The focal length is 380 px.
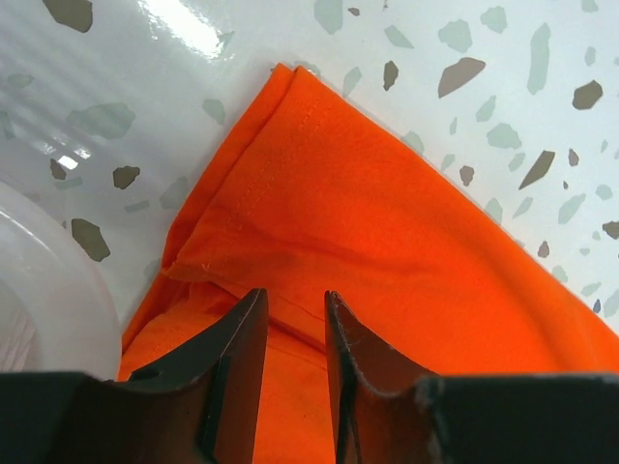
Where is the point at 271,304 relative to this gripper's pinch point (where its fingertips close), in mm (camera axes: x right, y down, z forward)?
(-13, 10, 36)

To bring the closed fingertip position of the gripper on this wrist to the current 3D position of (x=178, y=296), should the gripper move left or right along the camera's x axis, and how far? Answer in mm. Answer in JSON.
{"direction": "left", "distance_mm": 55}

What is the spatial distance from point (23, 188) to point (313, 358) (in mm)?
156

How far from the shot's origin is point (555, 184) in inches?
8.46

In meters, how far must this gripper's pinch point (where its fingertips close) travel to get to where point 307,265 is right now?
0.040

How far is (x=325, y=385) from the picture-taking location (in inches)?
8.47

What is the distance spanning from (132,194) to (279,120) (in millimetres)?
72

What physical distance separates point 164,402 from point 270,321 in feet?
0.474

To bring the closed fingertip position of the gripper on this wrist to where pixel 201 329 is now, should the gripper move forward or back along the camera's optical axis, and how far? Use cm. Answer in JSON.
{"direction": "forward", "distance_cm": 2.2}

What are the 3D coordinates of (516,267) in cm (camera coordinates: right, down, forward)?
(11.8, 1.9, 22.0)

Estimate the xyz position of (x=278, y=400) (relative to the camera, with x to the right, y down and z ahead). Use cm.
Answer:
(-2.1, 9.3, 21.1)

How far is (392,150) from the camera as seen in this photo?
177 millimetres

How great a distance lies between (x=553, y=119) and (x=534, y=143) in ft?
0.052

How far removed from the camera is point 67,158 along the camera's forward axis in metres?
0.152

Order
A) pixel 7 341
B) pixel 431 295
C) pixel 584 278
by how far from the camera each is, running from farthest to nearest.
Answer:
pixel 584 278
pixel 431 295
pixel 7 341

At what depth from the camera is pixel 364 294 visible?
202mm

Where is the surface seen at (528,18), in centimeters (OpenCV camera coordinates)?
(10.3, -10.4, 18.0)

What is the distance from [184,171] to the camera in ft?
0.541

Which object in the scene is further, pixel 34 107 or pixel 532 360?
pixel 532 360

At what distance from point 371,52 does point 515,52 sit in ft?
0.246

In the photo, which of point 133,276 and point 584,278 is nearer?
point 133,276

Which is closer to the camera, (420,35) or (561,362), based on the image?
(420,35)

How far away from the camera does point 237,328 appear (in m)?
0.101

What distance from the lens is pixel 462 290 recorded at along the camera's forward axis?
8.63 inches

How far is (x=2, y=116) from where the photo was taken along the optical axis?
0.143 meters

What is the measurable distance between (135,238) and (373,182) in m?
0.113

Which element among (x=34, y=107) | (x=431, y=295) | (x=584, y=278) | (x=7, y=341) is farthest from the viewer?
(x=584, y=278)
